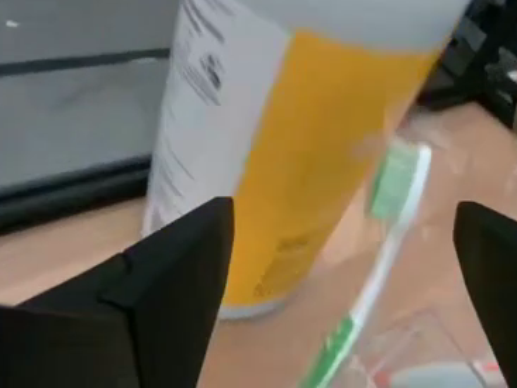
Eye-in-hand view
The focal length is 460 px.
(1) What's the remaining forward stroke to the green-bristled toothbrush? No need to be exact.
Solution: Roughly 5 cm.
(2) Left or right of the claw is the green-bristled toothbrush?
Solution: Right.
